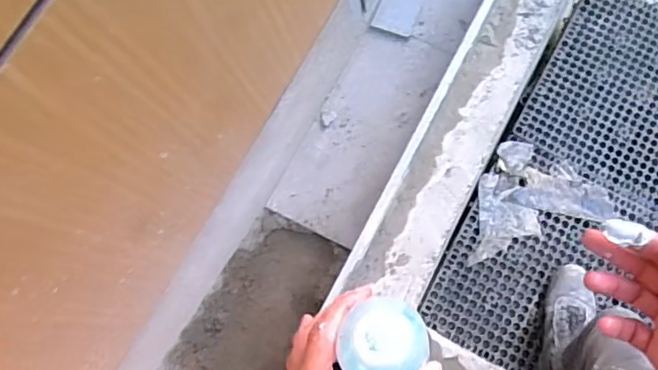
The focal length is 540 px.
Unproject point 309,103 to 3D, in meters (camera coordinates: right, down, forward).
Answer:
(-0.042, -0.212, 1.452)

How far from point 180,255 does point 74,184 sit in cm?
40.5

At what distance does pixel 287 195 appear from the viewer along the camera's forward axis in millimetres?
1484

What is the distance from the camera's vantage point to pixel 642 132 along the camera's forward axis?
1.31m

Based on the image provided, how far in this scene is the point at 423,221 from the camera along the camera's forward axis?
104.8 centimetres

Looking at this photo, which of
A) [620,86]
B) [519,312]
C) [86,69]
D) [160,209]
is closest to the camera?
[86,69]

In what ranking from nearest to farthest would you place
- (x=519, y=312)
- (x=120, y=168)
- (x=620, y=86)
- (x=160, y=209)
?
(x=120, y=168) < (x=160, y=209) < (x=519, y=312) < (x=620, y=86)

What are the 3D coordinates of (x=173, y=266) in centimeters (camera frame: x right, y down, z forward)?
(-31.4, 17.3, 118.3)

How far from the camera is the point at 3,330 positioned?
0.83 meters

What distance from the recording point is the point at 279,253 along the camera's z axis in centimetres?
145.2

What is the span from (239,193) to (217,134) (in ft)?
1.09

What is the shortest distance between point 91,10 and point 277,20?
446 millimetres

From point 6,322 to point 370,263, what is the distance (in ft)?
1.87

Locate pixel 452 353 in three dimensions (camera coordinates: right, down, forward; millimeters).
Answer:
(231, 315, 966)

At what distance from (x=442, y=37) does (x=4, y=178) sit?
1.14 metres

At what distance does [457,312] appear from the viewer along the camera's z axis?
4.098ft

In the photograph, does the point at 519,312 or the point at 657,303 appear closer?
the point at 657,303

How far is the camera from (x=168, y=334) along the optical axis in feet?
4.27

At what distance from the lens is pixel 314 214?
4.773 feet

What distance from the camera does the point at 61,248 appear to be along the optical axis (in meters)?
0.85

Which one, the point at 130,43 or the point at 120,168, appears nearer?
the point at 130,43

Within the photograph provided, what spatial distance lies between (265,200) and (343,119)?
0.31m

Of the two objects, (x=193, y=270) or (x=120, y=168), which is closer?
(x=120, y=168)
